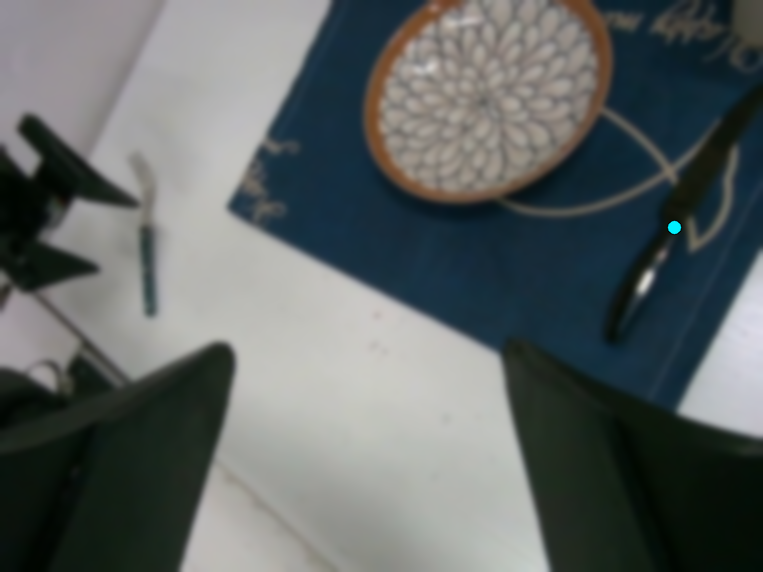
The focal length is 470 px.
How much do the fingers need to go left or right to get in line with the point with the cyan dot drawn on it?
Right 21.2 cm
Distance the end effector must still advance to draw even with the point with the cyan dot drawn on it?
Approximately 16.4 cm
